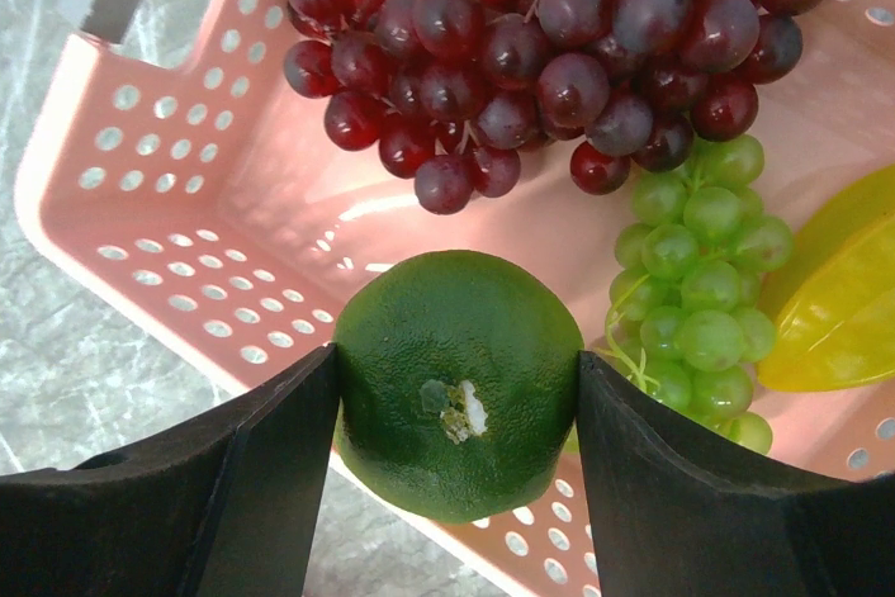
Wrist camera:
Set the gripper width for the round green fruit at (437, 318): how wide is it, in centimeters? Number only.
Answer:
5.8
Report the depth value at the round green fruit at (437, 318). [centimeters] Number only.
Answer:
12.8
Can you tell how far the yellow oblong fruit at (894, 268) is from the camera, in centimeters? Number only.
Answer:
15.9
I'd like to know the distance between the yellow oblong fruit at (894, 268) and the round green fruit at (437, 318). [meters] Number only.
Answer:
0.135
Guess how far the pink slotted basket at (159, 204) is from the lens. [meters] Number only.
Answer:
0.206
